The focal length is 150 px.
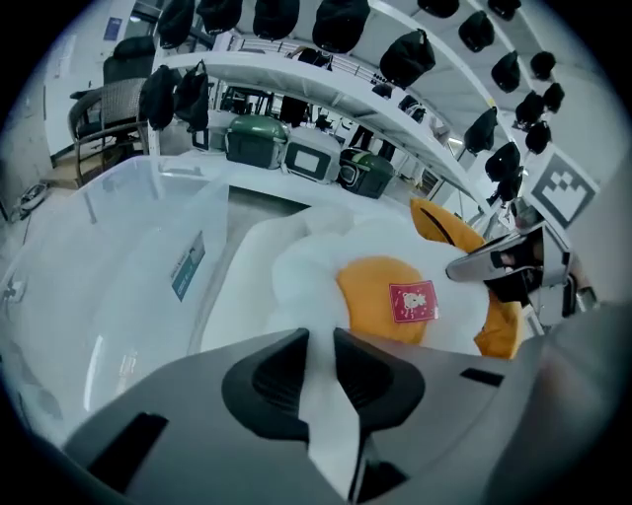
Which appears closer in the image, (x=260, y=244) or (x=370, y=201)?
(x=260, y=244)

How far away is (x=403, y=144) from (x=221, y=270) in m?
1.390

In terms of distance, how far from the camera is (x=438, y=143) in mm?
439

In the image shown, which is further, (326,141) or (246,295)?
(326,141)

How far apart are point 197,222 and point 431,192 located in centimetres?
174.3

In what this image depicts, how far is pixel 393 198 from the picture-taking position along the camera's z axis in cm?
124.5

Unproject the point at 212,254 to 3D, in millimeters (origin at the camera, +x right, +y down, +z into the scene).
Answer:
(-322, -2, 397)

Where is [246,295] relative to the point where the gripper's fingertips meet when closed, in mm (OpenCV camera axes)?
(-121, 8, 104)

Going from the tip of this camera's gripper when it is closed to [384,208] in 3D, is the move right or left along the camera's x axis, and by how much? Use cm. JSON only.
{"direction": "right", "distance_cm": 41.6}

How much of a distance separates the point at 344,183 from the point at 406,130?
485 millimetres

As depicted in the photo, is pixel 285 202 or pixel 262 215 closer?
pixel 262 215

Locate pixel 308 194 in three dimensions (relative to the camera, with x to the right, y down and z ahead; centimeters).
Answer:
(-4.9, -27.9, 65.2)

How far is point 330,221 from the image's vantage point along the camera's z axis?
446 mm

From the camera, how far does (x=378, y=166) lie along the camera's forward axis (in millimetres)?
769

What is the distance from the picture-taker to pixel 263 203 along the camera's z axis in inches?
30.20

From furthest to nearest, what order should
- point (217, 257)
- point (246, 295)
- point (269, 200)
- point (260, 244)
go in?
point (269, 200)
point (217, 257)
point (260, 244)
point (246, 295)

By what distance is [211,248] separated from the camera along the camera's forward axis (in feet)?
1.253

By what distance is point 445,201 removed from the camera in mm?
1077

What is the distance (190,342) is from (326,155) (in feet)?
2.989

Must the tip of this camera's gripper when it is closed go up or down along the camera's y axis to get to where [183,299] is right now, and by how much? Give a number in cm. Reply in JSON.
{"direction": "down", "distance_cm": 4.0}

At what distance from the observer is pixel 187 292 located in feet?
0.865

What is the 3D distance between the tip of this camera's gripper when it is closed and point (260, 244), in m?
0.223

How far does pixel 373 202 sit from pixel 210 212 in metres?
0.878

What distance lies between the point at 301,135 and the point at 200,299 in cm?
81.6

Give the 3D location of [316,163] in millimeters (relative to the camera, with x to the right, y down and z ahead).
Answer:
(-14, -480, 701)

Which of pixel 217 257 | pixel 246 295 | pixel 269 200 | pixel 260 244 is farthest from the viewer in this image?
pixel 269 200

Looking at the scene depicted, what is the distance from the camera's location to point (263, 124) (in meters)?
0.538
